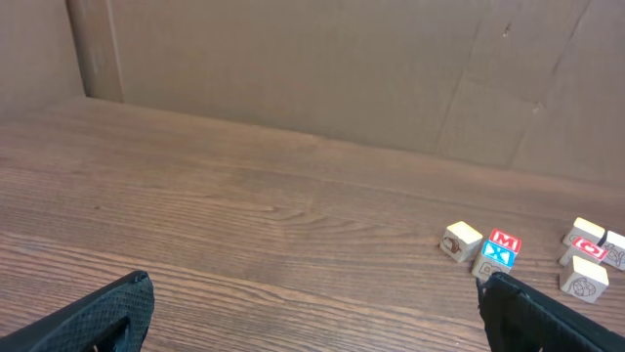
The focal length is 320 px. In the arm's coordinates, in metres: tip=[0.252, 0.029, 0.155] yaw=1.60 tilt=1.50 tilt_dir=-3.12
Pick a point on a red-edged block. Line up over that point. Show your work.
Red-edged block: pixel (502, 239)
Where the gripper would land: below the picture
Gap right in the picture ≈ 0.232 m
Gap up in the picture ≈ 0.208 m
Picture right, in the arm's axes = (cos(yaw), sin(yaw)) = (cos(1.60), sin(1.60)) = (-0.029, 1.000)
Picture up, in the arm's axes = (-sin(yaw), cos(yaw)) = (-1.000, -0.029)
Move = gap right * picture right + gap up * picture up = 0.232 * (-0.029, 1.000) + 0.208 * (-1.000, -0.029) = (-0.215, 0.226) m
Target = tip + move = (0.252, 0.029) + (-0.215, 0.226) = (0.037, 0.255) m
Distance to move = sqrt((-0.215)^2 + 0.226^2) = 0.312 m
Lined up before the move (within 0.02 m)? 0.312 >= 0.02, so no
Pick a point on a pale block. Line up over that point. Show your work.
Pale block: pixel (584, 283)
Where the gripper would land: below the picture
Gap right in the picture ≈ 0.303 m
Gap up in the picture ≈ 0.162 m
Picture right, in the arm's axes = (cos(yaw), sin(yaw)) = (cos(1.60), sin(1.60)) = (-0.029, 1.000)
Picture up, in the arm's axes = (-sin(yaw), cos(yaw)) = (-1.000, -0.029)
Move = gap right * picture right + gap up * picture up = 0.303 * (-0.029, 1.000) + 0.162 * (-1.000, -0.029) = (-0.171, 0.298) m
Target = tip + move = (0.252, 0.029) + (-0.171, 0.298) = (0.081, 0.327) m
Distance to move = sqrt((-0.171)^2 + 0.298^2) = 0.344 m
Lined up before the move (within 0.02 m)? 0.344 >= 0.02, so no
